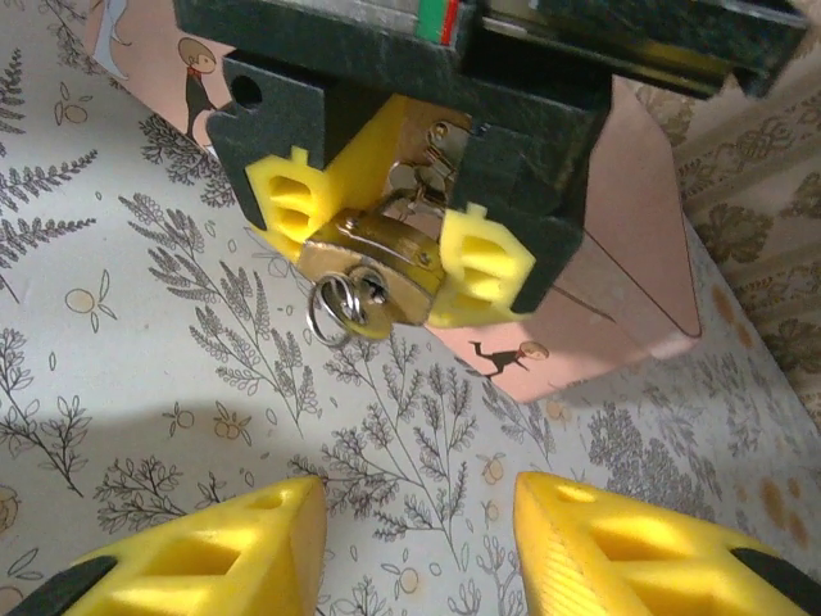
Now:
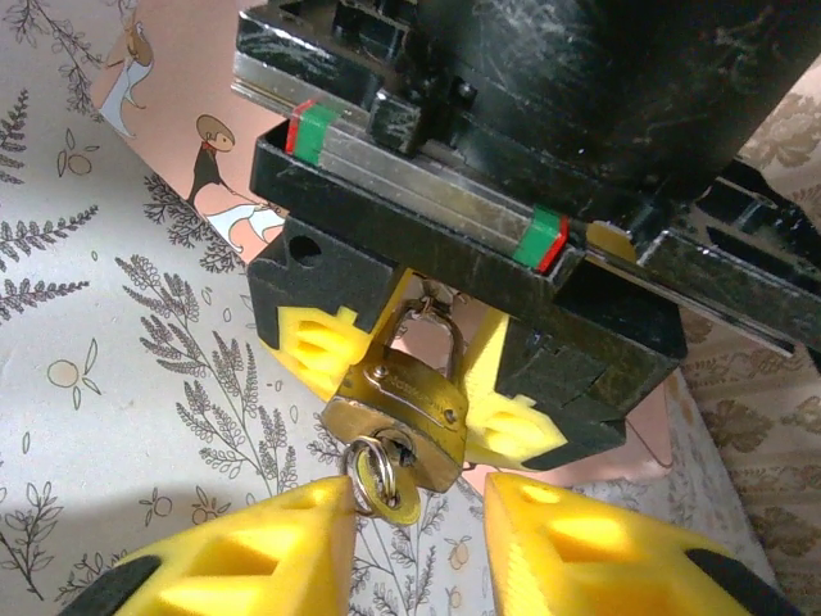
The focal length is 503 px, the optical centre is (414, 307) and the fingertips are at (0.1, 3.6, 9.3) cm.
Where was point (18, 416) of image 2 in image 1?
[42, 338]
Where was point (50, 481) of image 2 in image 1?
[78, 395]
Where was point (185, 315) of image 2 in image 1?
[190, 246]
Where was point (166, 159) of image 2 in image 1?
[159, 95]
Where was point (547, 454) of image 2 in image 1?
[526, 285]
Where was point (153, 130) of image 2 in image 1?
[142, 65]
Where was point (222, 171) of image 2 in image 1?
[211, 95]
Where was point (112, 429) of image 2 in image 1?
[131, 349]
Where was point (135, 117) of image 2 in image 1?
[124, 56]
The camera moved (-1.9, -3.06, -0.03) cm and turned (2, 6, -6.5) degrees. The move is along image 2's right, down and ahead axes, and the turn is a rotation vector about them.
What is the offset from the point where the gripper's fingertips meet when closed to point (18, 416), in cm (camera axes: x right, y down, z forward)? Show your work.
Match in image 1: (42, 338)
Lens distortion: small
With the camera's turn undone = (42, 338) rotated by (-2, -6, 6.5) degrees = (-50, 310)
Parallax in y = 310 - 416 = -106 px
Pixels from centre = 310 - 307 = 3 px
Depth = (focal length * move down - pixels from centre * move ahead) / parallax = (503 * (-3.06) - 3 * (-0.03)) / (-106) = (-1539.18 - (-0.09)) / (-106) = -1539.09 / (-106) = 14.5 cm
Right of the camera: about -11.6 cm
Down from the camera: about 3.2 cm
Offset = (right, down, depth) - fingertips = (-11.6, 3.2, 14.5) - (0.1, 3.6, 9.3) = (-11.7, -0.4, 5.2) cm
Between the fingers? no
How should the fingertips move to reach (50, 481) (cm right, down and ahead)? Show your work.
Match in image 1: (78, 395)
Lens distortion: small
With the camera's turn undone = (78, 395) rotated by (-2, -6, 6.5) degrees = (-16, 376)
Parallax in y = 376 - 481 = -105 px
Pixels from centre = 376 - 307 = 69 px
Depth = (focal length * move down - pixels from centre * move ahead) / parallax = (503 * (-3.06) - 69 * (-0.03)) / (-105) = (-1539.18 - (-2.07)) / (-105) = -1537.11 / (-105) = 14.6 cm
Right of the camera: about -10.7 cm
Down from the camera: about 5.2 cm
Offset = (right, down, depth) - fingertips = (-10.7, 5.2, 14.6) - (0.1, 3.6, 9.3) = (-10.8, 1.6, 5.3) cm
Between the fingers? no
